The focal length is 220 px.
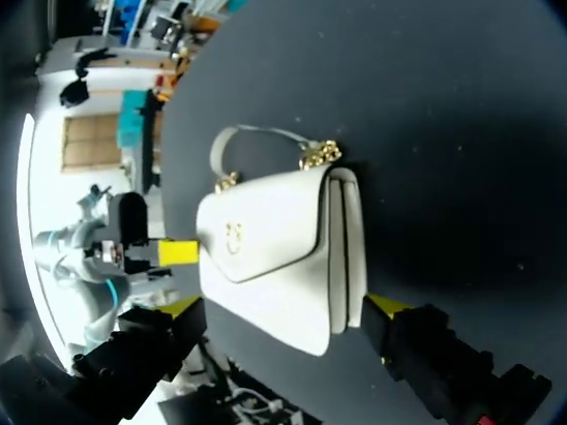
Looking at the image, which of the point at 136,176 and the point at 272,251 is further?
the point at 136,176

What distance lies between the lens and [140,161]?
3.692ft

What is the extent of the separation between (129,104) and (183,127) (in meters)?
1.043

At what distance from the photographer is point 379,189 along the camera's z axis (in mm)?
149

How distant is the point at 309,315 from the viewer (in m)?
0.134

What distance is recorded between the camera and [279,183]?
0.511 ft

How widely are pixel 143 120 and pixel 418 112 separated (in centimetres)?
144.5

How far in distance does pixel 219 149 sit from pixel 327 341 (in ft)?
0.931

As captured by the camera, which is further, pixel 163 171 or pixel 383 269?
pixel 163 171

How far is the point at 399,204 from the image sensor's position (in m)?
0.138

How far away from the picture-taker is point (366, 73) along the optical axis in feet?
0.464

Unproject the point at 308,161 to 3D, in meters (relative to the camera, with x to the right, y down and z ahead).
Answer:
(0.021, -0.042, 0.177)

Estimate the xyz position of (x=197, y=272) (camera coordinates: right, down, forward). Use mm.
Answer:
(-191, 132, 447)

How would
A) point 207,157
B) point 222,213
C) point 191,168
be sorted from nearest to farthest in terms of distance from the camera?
point 222,213 < point 207,157 < point 191,168

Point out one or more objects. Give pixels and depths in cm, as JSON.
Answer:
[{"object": "links", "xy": [323, 151], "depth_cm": 16.9}, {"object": "bag", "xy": [272, 249], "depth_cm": 15.4}, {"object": "clasp", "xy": [233, 236], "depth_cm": 19.6}]

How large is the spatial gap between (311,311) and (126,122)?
1.475 m

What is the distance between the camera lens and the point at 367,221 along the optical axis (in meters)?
0.158

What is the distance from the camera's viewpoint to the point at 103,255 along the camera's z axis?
0.734 ft
